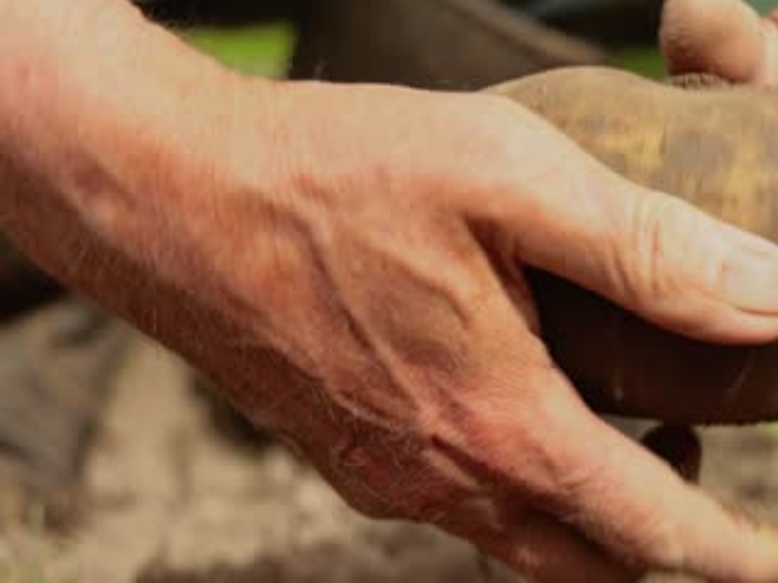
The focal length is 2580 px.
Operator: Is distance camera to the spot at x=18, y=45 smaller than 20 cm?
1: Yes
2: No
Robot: 2
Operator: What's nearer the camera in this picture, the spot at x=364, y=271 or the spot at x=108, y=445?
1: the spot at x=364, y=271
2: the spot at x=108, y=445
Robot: 1
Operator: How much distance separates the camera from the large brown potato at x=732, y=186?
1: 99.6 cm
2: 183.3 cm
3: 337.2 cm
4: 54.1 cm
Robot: 4
